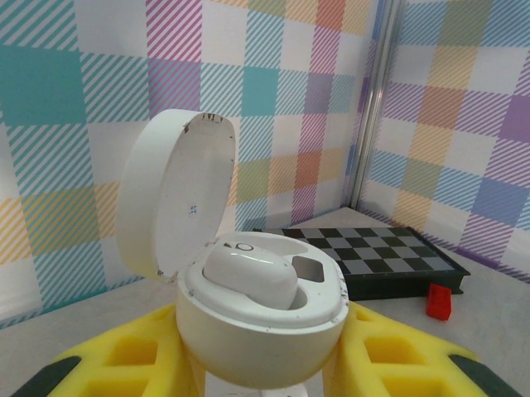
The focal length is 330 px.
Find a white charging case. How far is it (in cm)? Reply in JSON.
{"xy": [252, 345], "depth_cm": 5.8}
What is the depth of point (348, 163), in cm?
90.8
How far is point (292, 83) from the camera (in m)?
0.66
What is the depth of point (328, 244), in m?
0.62
